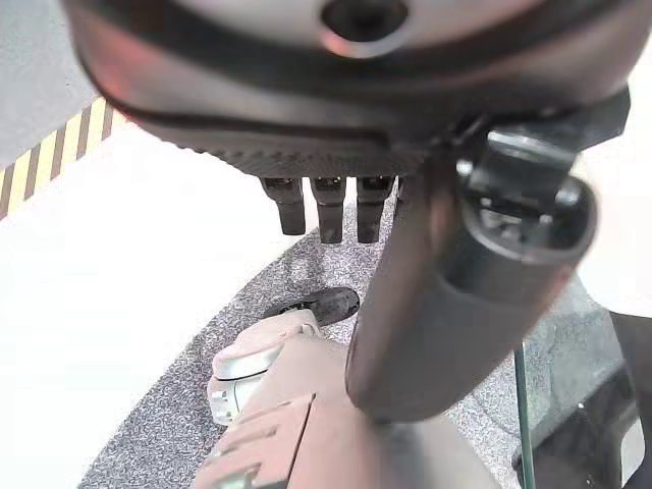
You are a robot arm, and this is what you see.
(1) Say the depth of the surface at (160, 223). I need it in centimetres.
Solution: 58
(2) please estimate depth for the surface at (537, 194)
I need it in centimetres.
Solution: 5
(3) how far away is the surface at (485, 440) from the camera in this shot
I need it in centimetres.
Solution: 61
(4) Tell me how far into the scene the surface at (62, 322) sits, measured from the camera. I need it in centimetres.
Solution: 54
